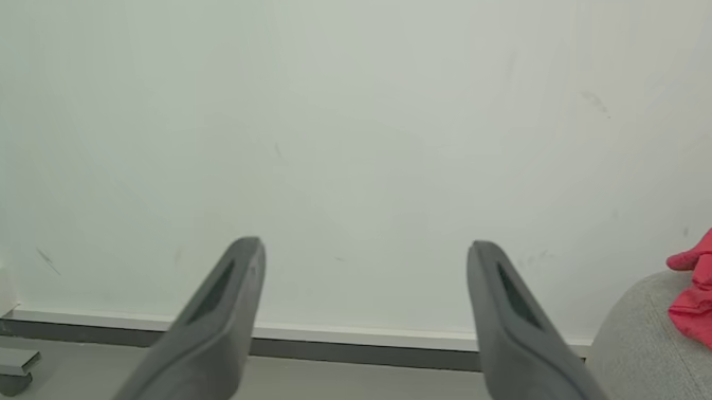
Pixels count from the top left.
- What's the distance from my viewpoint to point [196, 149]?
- 784 mm.
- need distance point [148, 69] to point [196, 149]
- 128 mm.
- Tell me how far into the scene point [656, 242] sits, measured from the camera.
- 685 mm.
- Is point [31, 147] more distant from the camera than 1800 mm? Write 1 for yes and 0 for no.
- 0
